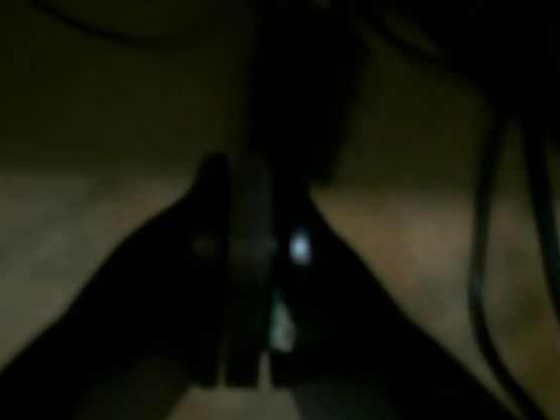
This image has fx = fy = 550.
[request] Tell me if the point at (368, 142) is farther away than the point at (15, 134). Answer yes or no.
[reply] Yes.
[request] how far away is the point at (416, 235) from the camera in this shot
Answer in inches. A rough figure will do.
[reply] About 38 inches.
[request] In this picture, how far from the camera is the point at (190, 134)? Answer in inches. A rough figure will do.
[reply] About 30 inches.
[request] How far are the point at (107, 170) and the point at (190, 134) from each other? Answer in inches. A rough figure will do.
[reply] About 5 inches.
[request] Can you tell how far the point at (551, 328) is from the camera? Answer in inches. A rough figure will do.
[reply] About 43 inches.
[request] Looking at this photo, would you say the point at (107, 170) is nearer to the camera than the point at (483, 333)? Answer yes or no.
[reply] Yes.
